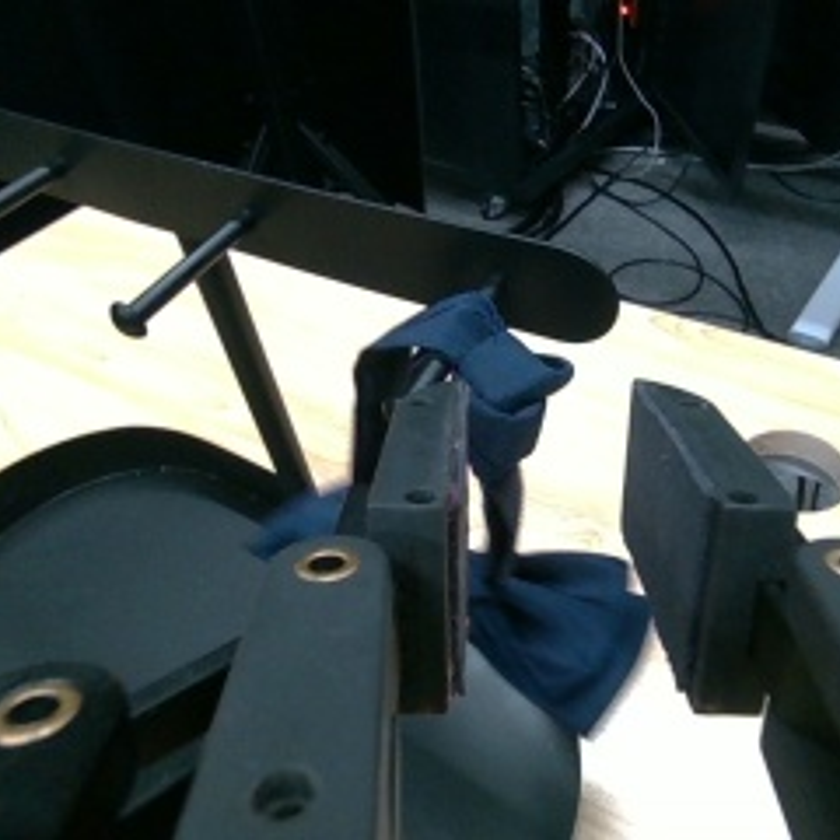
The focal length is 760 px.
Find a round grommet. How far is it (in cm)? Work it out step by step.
Location: (796, 463)
Edge pixels: (782, 432), (835, 502)
Apparent span = √((835 − 782)² + (502 − 432)²) = 88 px
True span ≈ 4.2 cm
Depth = focal length × true span ÷ apparent span = 760 × 4.2 ÷ 88 = 36.3 cm
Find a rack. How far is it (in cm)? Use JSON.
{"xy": [271, 201], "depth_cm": 17.3}
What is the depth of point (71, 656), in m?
0.31
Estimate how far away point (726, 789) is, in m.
0.25
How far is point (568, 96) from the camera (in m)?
1.71
